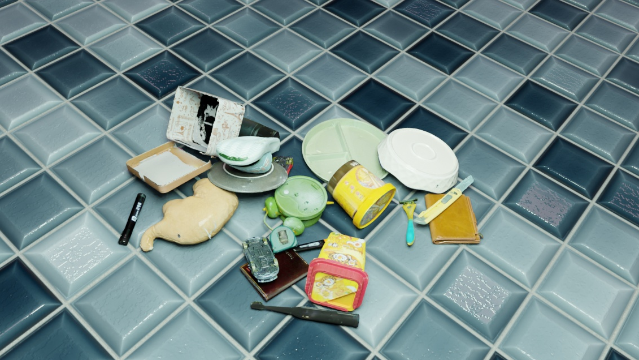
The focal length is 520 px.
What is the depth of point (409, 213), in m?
1.144
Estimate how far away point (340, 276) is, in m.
0.974
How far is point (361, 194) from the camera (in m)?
1.082
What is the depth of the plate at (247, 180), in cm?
115.8
